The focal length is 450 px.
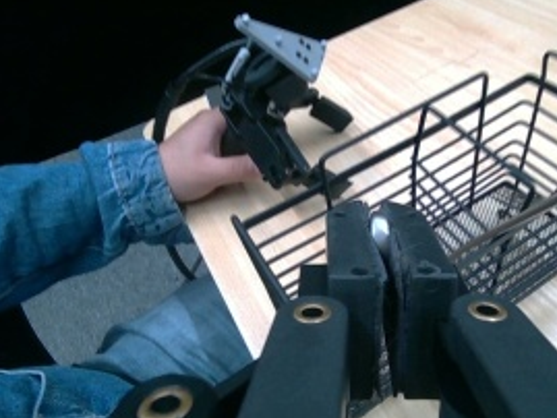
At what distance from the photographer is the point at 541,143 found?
38.4 cm

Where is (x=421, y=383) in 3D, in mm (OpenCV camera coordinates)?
(25, 31, 77)

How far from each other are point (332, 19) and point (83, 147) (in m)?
1.272

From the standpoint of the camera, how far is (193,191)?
409mm

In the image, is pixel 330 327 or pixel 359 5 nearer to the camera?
pixel 330 327

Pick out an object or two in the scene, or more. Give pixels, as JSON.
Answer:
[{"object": "basket", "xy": [475, 154]}]

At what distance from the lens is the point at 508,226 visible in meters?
0.181

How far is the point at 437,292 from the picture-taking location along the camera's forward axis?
2.84 inches

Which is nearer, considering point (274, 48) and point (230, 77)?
point (274, 48)

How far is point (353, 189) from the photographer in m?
0.414

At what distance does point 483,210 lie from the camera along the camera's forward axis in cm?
34.5

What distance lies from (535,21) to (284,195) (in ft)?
1.275

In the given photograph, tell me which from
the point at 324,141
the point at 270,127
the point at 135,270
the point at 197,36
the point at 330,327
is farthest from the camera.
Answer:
the point at 197,36

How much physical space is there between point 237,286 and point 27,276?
0.627ft

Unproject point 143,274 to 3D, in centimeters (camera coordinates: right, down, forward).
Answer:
(-34.9, 17.2, 123.8)

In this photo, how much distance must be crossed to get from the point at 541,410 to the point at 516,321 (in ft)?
0.057

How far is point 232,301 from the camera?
0.357 metres

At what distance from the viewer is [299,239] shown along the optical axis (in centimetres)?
37.9
